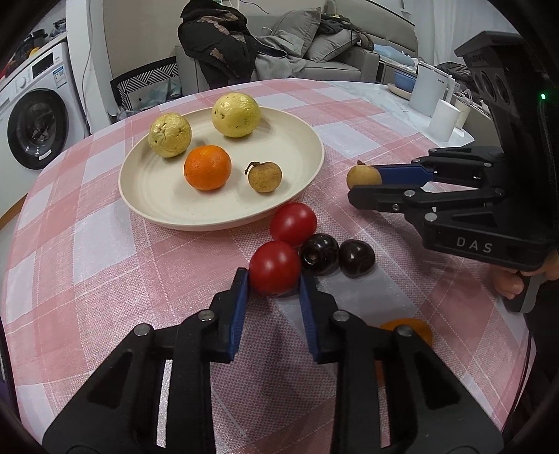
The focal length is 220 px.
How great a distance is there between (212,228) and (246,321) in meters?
0.07

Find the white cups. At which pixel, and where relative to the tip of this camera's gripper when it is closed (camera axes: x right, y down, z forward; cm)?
[444,118], offset (58.7, -38.0, 36.9)

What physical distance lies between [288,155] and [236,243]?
118 mm

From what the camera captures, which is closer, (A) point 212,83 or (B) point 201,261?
(B) point 201,261

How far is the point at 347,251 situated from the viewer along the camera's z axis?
138 mm

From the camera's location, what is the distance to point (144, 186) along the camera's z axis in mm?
194

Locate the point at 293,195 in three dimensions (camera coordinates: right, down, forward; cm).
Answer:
(1.5, -1.8, 16.6)

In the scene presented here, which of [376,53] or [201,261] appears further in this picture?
[376,53]

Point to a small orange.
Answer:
(421, 329)

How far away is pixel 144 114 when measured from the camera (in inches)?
12.90

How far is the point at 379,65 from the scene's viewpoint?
4.406ft

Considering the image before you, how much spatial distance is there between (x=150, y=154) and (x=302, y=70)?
1.39 meters

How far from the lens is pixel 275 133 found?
258 millimetres

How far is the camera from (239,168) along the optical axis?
218 mm

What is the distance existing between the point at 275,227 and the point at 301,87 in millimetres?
421

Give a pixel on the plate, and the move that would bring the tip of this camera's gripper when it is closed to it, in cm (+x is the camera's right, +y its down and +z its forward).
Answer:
(157, 195), offset (-11.5, -5.8, 6.0)

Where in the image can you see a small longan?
(265, 176)

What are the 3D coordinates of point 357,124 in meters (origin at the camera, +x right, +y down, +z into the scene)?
(0.139, -0.155, 0.310)

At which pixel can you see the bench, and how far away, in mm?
(104, 279), 133 mm

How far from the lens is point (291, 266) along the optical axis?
12.2cm

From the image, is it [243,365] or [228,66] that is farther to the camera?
[228,66]

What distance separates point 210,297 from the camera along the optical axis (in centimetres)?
13.5
